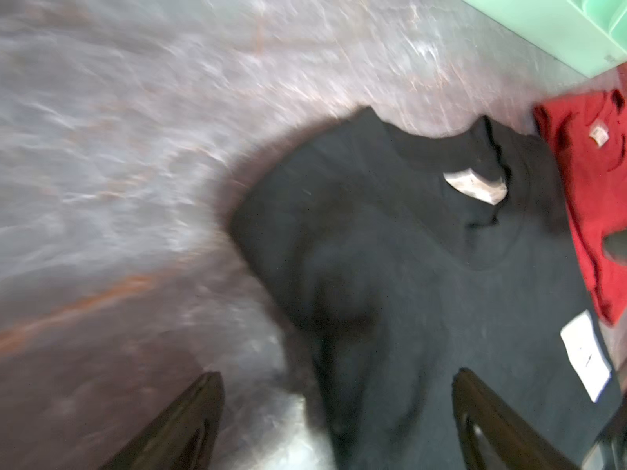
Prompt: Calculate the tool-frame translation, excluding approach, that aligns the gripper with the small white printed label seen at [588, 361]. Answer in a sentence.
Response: The in-plane displacement from the gripper axis to the small white printed label seen at [588, 361] amounts to 22.6 centimetres right and 11.4 centimetres down.

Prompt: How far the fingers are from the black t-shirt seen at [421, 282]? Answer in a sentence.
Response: The gap from the gripper tips to the black t-shirt seen at [421, 282] is around 7.3 centimetres.

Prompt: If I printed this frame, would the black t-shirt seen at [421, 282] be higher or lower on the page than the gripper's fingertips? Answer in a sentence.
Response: The black t-shirt seen at [421, 282] is higher in the frame.

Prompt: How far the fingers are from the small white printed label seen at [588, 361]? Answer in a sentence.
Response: The gap from the gripper tips to the small white printed label seen at [588, 361] is around 27.2 centimetres.

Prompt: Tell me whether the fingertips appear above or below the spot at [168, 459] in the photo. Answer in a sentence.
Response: In the photo, the fingertips are above the spot at [168, 459].

